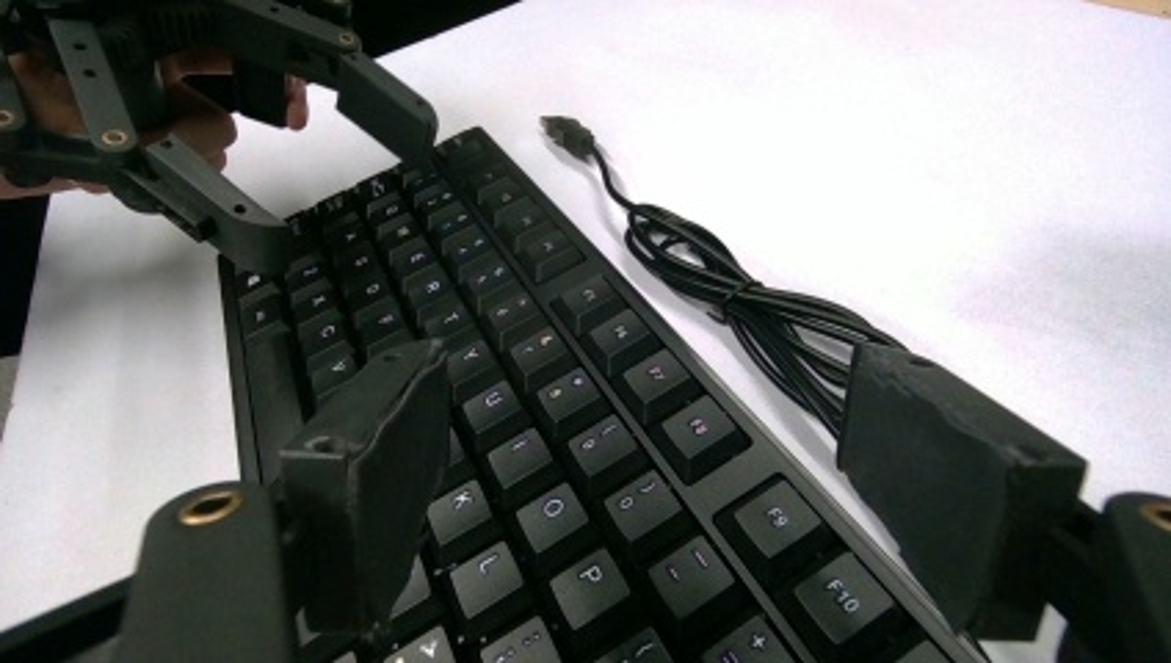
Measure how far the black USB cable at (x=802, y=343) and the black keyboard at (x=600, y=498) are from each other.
76 millimeters
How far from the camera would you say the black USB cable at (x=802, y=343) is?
172 millimeters
